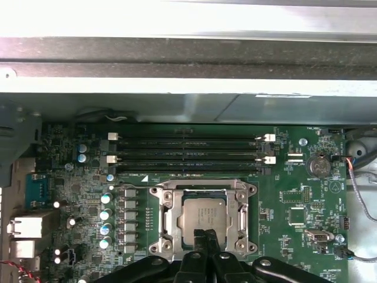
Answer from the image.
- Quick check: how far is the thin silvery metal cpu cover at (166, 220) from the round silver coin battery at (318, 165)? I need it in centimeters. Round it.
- Roughly 15 cm
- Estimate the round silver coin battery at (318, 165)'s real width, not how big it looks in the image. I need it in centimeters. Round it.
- Roughly 2 cm
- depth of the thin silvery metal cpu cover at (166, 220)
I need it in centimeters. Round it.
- Roughly 22 cm
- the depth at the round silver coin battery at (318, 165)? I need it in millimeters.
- Roughly 225 mm
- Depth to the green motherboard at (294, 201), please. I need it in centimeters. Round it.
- Roughly 23 cm
